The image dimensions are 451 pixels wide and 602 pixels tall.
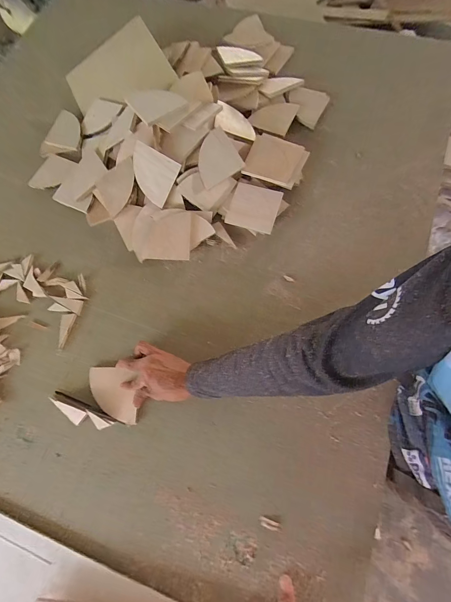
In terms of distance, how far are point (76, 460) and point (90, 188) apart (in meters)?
0.55

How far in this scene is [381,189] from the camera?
2.188ft

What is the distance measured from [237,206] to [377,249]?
0.31m

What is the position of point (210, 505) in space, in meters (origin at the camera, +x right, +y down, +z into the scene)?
(-0.024, 0.342, 0.508)

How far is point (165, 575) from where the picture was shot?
48.1 cm

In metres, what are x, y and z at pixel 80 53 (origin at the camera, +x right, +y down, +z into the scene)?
(-0.420, -0.715, 0.880)

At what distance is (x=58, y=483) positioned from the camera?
52.8cm

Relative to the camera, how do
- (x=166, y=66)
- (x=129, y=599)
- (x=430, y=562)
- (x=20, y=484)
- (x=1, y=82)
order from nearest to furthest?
1. (x=129, y=599)
2. (x=20, y=484)
3. (x=166, y=66)
4. (x=1, y=82)
5. (x=430, y=562)

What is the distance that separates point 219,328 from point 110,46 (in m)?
0.71

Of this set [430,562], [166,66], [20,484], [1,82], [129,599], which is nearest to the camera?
[129,599]

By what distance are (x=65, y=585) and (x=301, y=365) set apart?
19.95 inches

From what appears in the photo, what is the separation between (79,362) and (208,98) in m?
0.65

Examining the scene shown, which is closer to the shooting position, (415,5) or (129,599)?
(129,599)

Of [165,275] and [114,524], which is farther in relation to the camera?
[165,275]

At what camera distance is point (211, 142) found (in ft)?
2.11

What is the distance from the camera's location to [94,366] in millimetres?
590

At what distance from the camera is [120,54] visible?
717 mm

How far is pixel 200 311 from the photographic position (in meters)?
0.62

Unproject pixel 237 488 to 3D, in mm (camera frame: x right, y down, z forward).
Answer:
(20, 318, 517)

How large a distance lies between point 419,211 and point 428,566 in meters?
1.23

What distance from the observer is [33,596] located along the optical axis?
1.527 ft

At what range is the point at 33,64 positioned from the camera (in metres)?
0.90
